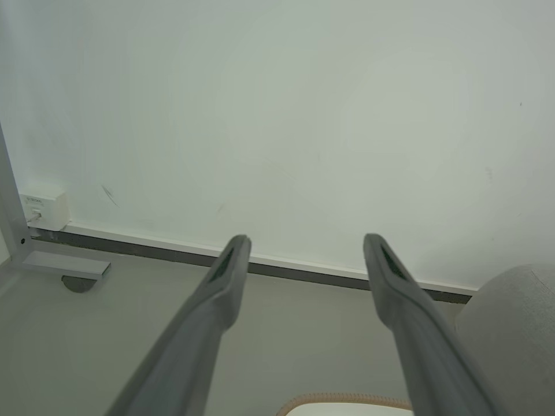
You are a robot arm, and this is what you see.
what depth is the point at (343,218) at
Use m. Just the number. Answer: 0.724
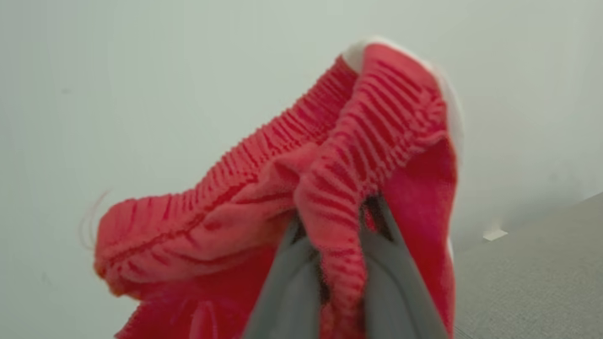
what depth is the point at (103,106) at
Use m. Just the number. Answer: 0.519
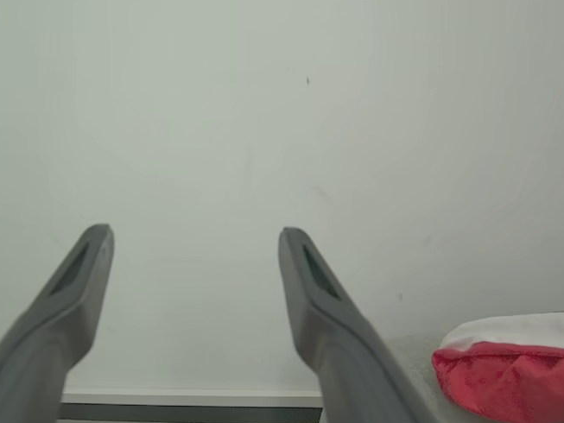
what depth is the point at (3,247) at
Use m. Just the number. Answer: 0.626
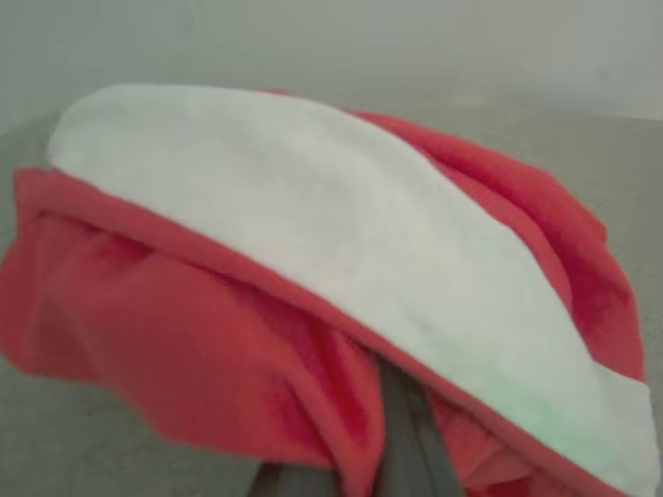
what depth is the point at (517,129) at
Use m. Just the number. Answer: 0.204
